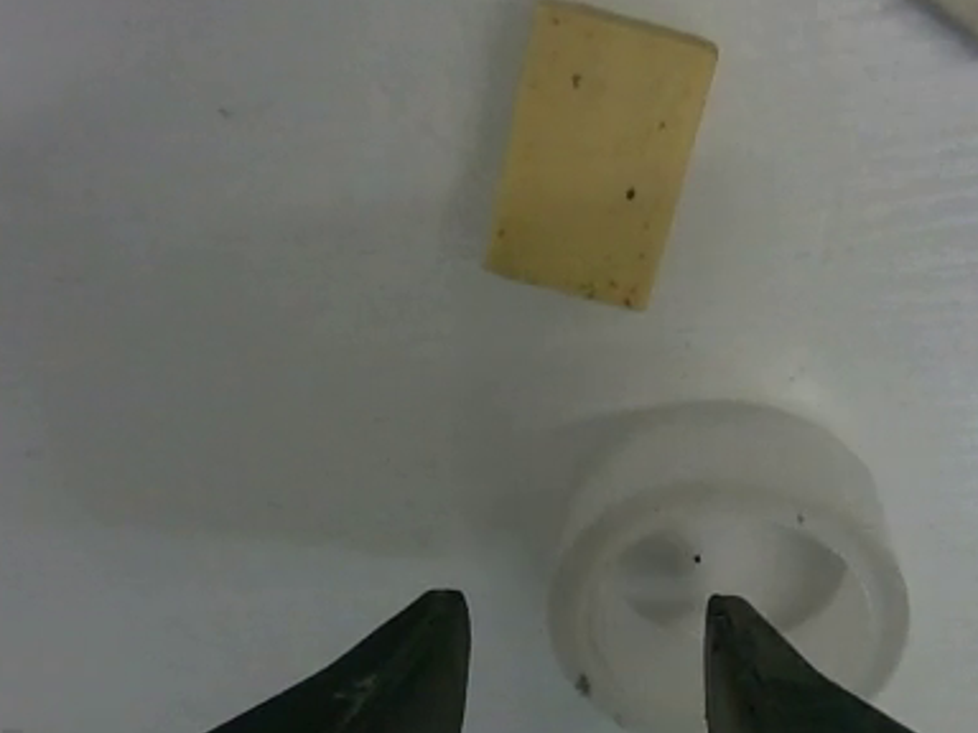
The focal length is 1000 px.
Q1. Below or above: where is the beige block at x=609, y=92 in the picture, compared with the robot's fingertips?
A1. above

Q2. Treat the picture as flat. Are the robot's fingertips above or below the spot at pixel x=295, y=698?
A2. above

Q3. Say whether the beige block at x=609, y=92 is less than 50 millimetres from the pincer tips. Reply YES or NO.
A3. NO

